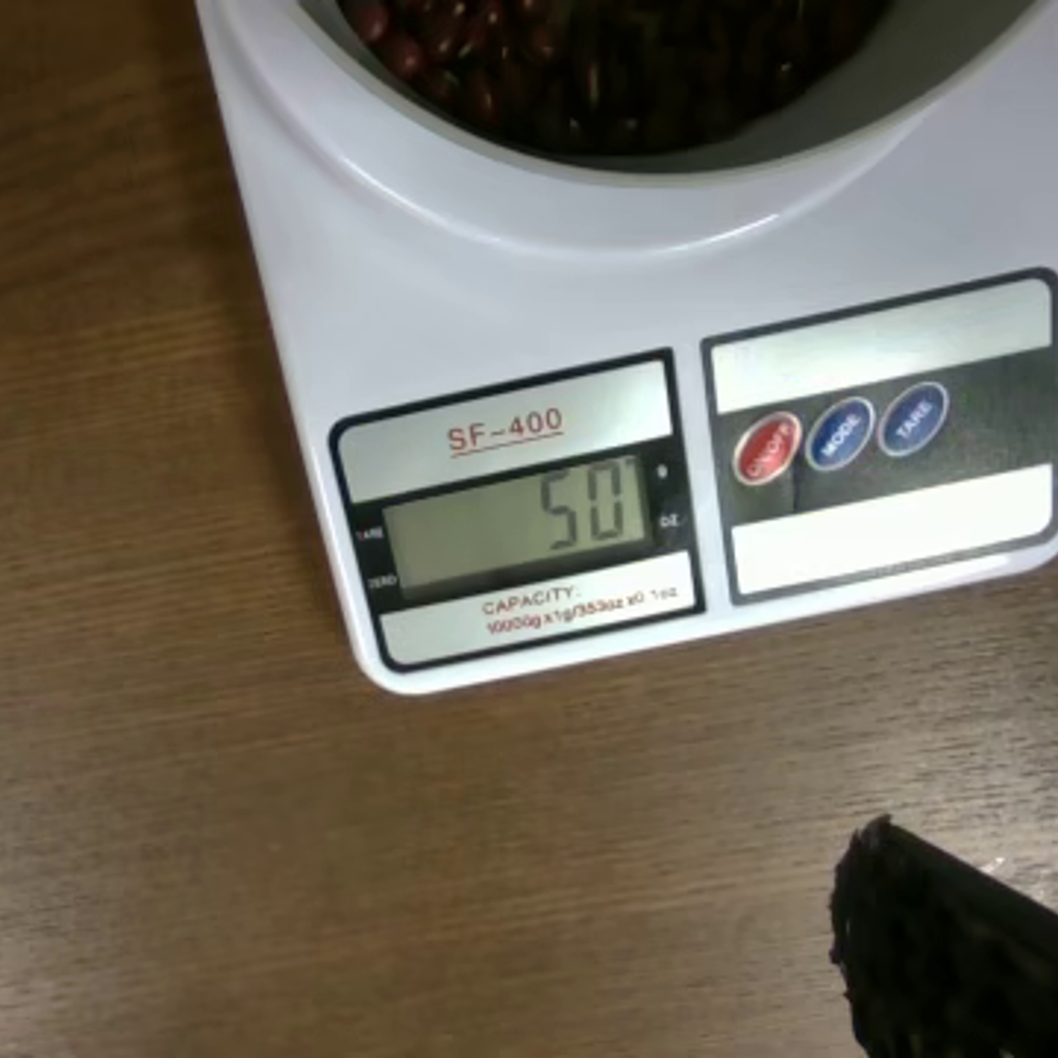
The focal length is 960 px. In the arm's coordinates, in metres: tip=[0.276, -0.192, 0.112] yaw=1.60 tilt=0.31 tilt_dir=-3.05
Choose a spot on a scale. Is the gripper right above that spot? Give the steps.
Scale: at (689, 380)
Where the gripper would land: (414, 618)
Gap right in the image ≈ 0.053 m
Gap up in the image ≈ 0.049 m
Image right, in the arm's axes = (cos(yaw), sin(yaw)) = (cos(1.60), sin(1.60)) = (-0.029, 1.000)
Image up, in the arm's axes = (-sin(yaw), cos(yaw)) = (-1.000, -0.029)
Move = gap right * image right + gap up * image up = 0.053 * (-0.029, 1.000) + 0.049 * (-1.000, -0.029) = (-0.051, 0.052) m
New position = tip + move = (0.276, -0.192) + (-0.051, 0.052) = (0.225, -0.140) m
Length of the move = sqrt((-0.051)^2 + 0.052^2) = 0.073 m
Lined up (within 0.02 m)? 0.073 >= 0.02, so no
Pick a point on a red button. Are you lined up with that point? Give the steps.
Red button: at (774, 439)
Where the gripper would land: (414, 618)
Gap right in the image ≈ 0.071 m
Gap up in the image ≈ 0.038 m
Image right, in the arm's axes = (cos(yaw), sin(yaw)) = (cos(1.60), sin(1.60)) = (-0.029, 1.000)
Image up, in the arm's axes = (-sin(yaw), cos(yaw)) = (-1.000, -0.029)
Move = gap right * image right + gap up * image up = 0.071 * (-0.029, 1.000) + 0.038 * (-1.000, -0.029) = (-0.040, 0.070) m
New position = tip + move = (0.276, -0.192) + (-0.040, 0.070) = (0.236, -0.122) m
Length of the move = sqrt((-0.040)^2 + 0.070^2) = 0.081 m
Lined up (within 0.02 m)? 0.081 >= 0.02, so no
